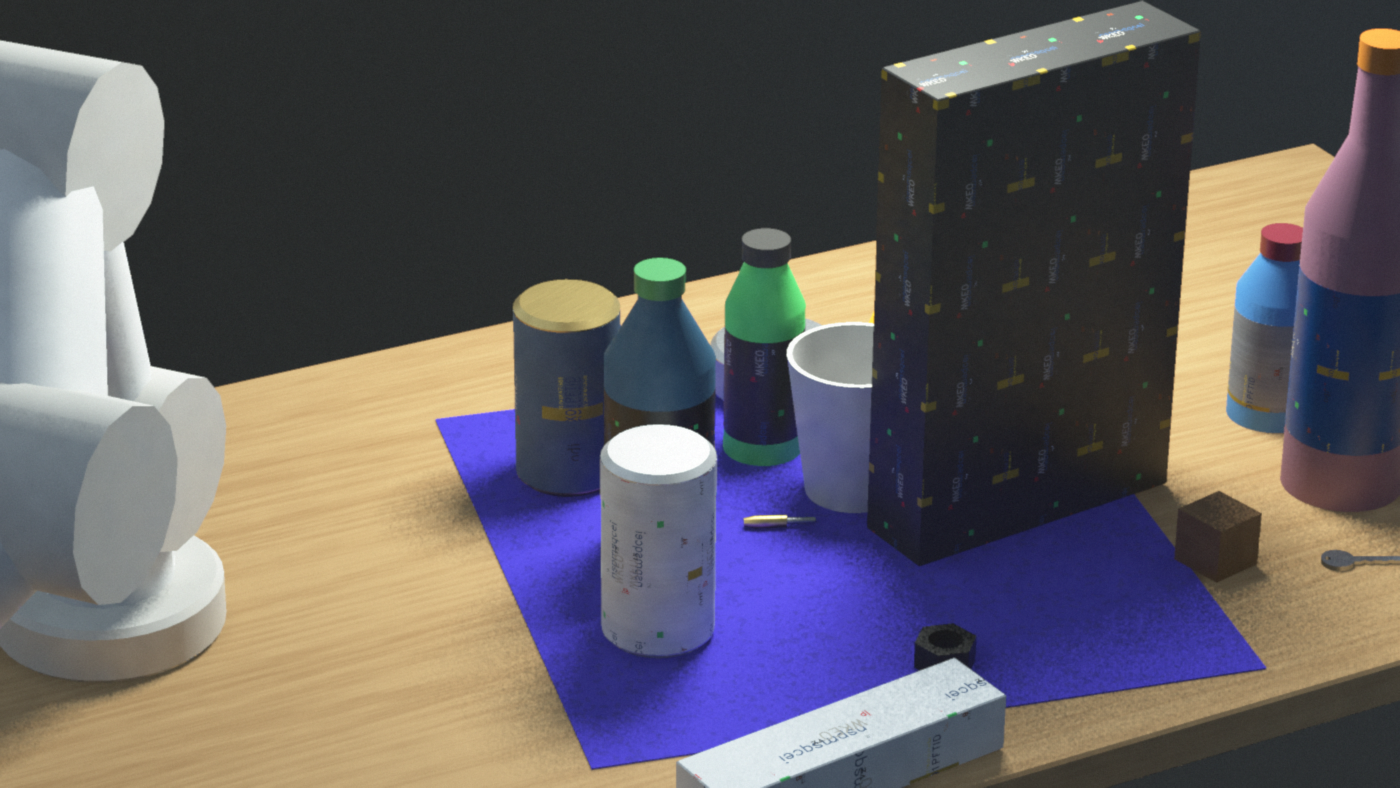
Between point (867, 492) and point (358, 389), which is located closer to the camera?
point (867, 492)

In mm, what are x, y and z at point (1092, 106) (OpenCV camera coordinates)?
(228, -167, 2173)

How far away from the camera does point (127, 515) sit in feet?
6.087

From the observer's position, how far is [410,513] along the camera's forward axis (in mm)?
2305

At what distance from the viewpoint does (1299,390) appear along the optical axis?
2.299 m

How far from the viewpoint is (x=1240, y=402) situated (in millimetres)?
2405

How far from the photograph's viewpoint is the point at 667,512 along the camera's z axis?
2.107m

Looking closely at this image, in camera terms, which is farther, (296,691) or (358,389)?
(358,389)

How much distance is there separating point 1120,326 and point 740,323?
0.236 meters

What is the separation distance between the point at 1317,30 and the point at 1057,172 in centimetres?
320.6

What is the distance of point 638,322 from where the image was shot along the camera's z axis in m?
2.179

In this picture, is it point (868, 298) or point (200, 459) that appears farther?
point (868, 298)

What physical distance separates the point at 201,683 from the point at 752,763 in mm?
342

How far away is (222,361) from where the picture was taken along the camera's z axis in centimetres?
438.1

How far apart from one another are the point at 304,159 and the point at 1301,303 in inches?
108.70

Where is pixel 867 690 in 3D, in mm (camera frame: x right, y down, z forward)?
(96, 169, 2129)

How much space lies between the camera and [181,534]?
2.128 meters
